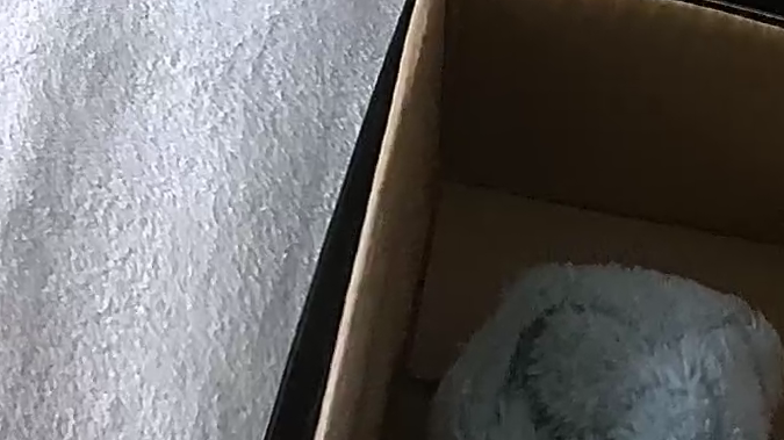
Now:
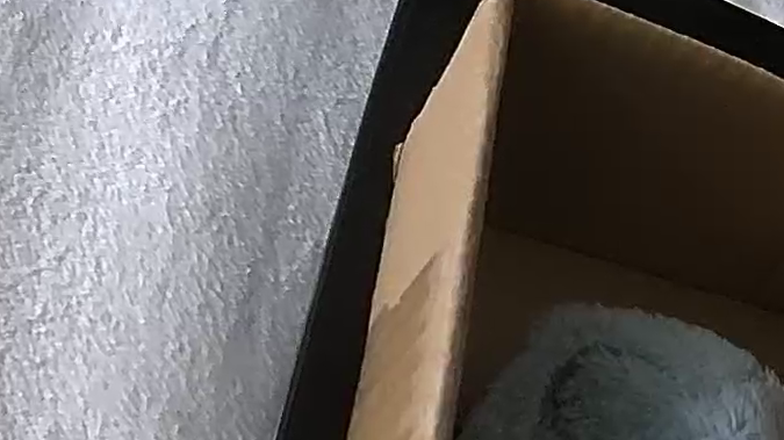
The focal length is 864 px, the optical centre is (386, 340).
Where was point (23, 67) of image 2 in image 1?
[95, 98]
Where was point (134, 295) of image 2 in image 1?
[184, 285]
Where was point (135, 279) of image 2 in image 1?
[185, 271]
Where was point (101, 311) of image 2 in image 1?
[157, 301]
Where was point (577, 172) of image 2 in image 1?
[554, 132]
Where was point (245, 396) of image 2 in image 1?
[277, 366]
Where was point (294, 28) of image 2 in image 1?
[331, 31]
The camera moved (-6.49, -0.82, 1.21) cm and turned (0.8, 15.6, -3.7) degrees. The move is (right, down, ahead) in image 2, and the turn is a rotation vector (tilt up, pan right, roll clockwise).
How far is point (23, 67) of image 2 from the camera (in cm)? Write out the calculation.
Match in image 1: (95, 98)
Lens distortion: too large to triangulate
Estimated depth ≈ 26.0 cm
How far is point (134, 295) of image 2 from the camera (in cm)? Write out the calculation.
Match in image 1: (184, 285)
Lens distortion: too large to triangulate
Estimated depth ≈ 23.6 cm
